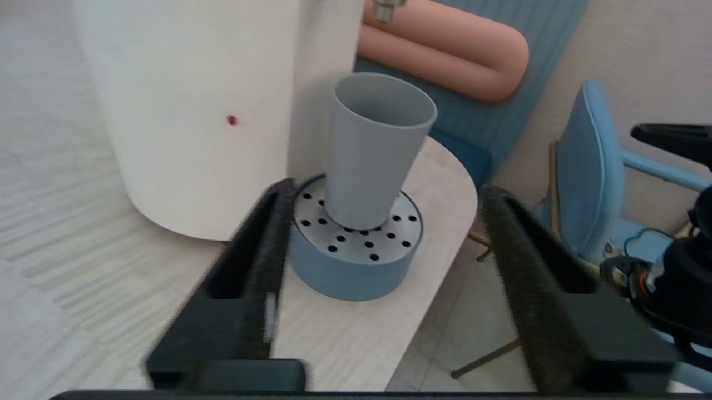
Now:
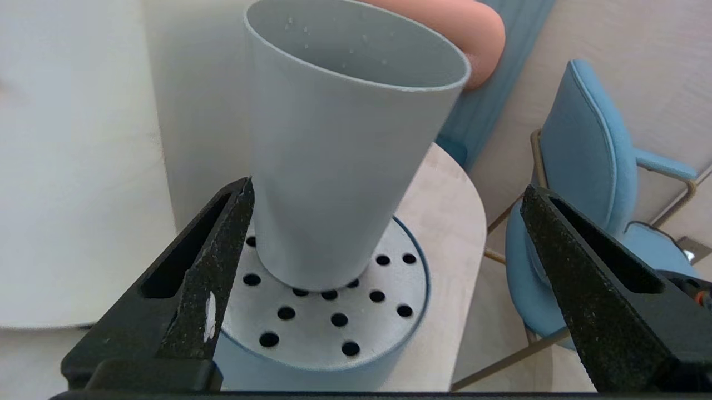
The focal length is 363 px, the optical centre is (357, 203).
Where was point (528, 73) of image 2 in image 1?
[550, 88]
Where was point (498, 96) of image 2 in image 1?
[522, 109]
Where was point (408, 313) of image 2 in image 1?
[408, 245]
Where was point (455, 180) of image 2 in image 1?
[458, 177]
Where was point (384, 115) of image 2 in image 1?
[392, 138]
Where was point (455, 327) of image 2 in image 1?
[442, 267]
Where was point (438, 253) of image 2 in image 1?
[437, 224]
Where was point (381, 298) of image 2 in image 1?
[393, 236]
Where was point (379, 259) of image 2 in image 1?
[394, 217]
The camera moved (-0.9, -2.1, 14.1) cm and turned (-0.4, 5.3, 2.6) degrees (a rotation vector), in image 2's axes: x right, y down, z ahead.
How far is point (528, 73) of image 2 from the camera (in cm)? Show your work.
In image 1: (550, 88)
Lens distortion: small
Without the rotation = (550, 88) rotated by (0.4, -5.3, -2.6) degrees = (504, 83)
Parallax in x = 504 - 528 = -24 px
Pixels from centre = 504 - 357 = 147 px
Depth = (focal length × move right - pixels from centre × move ahead) / parallax = (363 × (-0.9) - 147 × 14.1) / (-24) = (-326.7 - 2072.7) / (-24) = -2399.4 / (-24) = 100.0 cm
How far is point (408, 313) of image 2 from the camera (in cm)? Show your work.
In image 1: (408, 245)
Lens distortion: small
Without the rotation = (408, 245) rotated by (0.4, -5.3, -2.6) degrees = (376, 240)
Parallax in y = 240 - 313 = -73 px
Pixels from centre = 240 - 203 = 37 px
Depth = (focal length × move down - pixels from centre × move ahead) / parallax = (363 × (-2.1) - 37 × 14.1) / (-73) = (-762.3 - 521.7) / (-73) = -1284 / (-73) = 17.6 cm
